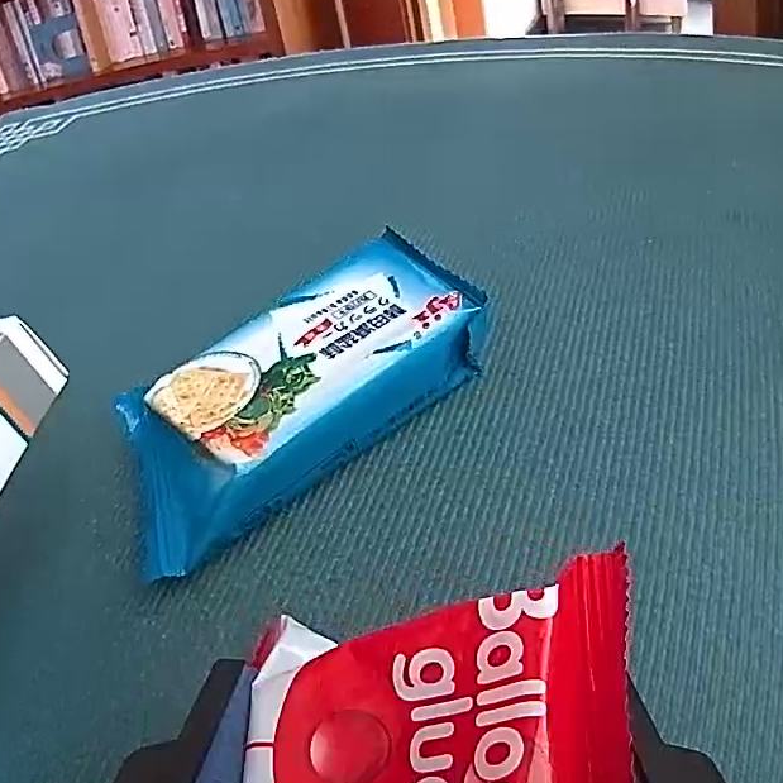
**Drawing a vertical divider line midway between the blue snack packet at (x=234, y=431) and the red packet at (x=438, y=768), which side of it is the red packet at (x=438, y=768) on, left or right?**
right

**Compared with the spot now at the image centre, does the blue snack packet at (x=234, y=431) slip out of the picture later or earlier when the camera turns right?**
earlier

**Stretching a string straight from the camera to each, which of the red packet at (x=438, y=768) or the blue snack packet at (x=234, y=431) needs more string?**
the blue snack packet

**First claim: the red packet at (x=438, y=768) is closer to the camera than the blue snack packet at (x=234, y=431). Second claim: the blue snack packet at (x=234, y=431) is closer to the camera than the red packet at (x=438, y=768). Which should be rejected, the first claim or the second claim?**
the second claim

